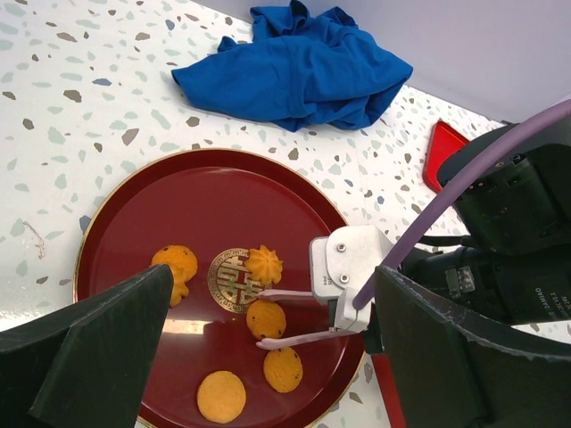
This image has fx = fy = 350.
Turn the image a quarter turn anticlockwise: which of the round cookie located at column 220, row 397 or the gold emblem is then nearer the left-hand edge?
the gold emblem

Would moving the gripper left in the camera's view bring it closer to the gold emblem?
yes

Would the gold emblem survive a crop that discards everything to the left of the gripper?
no

